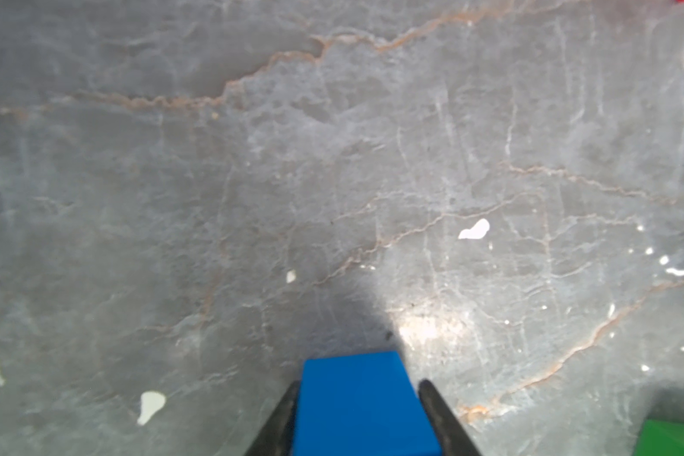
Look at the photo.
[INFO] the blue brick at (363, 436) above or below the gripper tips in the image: below
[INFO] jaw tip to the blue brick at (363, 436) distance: 29 mm
